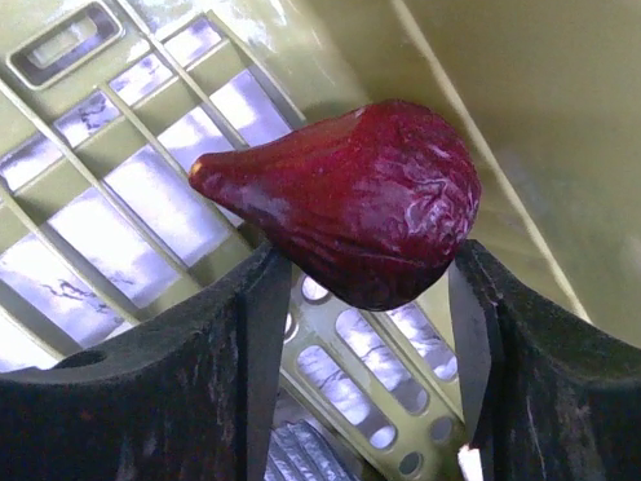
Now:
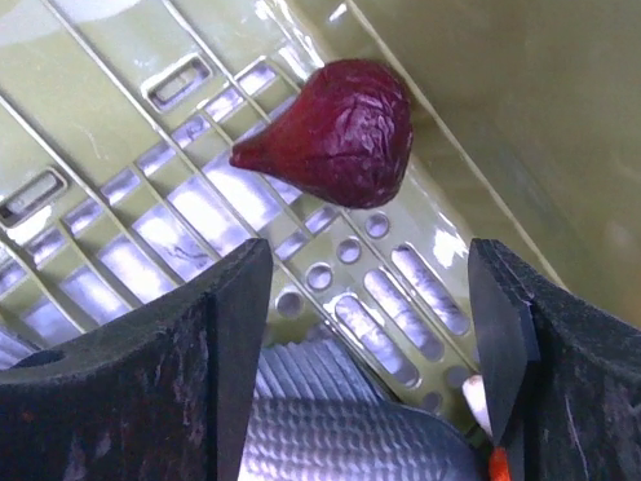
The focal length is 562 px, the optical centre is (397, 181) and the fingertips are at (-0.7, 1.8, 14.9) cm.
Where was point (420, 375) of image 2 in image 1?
[398, 432]
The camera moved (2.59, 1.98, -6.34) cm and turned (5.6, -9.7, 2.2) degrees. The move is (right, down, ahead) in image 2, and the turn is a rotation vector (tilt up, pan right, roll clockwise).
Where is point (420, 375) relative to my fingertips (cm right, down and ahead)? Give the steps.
Match in image 1: (398, 432)
Lens distortion: small
Corrected for the turn = (398, 432) rotated by (-5.6, 9.7, -2.2) degrees = (508, 504)
Parallax in y = 504 - 375 = 129 px
Pixels from centre = 504 - 181 = 323 px
Depth = (focal length × move down - pixels from centre × move ahead) / parallax = (562 × 1.98 - 323 × (-6.34)) / 129 = (1112.76 - (-2047.82)) / 129 = 3160.58 / 129 = 24.5 cm
Right of the camera = (x - centre x) × depth / focal length = (420 - 397) × 24.5 / 562 = 1.0 cm
Down from the camera = (y - centre y) × depth / focal length = (375 - 181) × 24.5 / 562 = 8.5 cm
From the fingertips = (right, down, depth) - fingertips = (1.0, 8.5, 24.5) - (-0.7, 1.8, 14.9) = (1.7, 6.7, 9.6) cm
Would the fingertips close on that exact spot? no
